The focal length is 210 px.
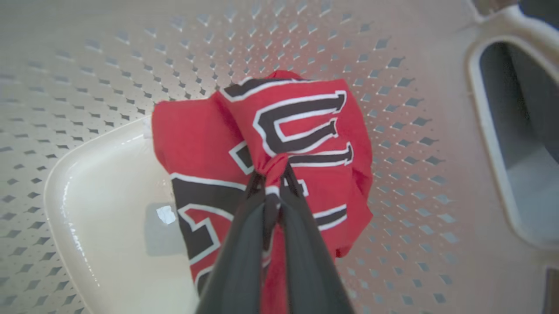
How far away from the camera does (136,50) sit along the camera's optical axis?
97mm

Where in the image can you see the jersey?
(301, 122)

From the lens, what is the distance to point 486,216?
0.107m

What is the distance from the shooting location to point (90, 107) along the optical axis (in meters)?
0.126

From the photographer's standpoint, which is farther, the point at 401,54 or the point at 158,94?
the point at 158,94

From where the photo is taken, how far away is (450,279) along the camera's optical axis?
0.408 ft

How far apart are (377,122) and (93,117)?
19.2cm

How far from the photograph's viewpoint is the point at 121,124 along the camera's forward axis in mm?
159

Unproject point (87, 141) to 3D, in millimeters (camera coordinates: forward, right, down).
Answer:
(155, -146, -7)

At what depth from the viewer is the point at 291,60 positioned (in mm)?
154

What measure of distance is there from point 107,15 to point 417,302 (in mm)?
222

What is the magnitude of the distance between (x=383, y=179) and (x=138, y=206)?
0.205 metres

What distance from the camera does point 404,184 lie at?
148 mm

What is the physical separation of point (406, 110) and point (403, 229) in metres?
0.088

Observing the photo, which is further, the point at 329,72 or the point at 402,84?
the point at 329,72

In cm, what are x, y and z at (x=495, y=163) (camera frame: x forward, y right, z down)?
(10.0, 10.5, 0.6)

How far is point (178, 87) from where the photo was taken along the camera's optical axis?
0.147 metres

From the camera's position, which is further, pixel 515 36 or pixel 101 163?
pixel 101 163
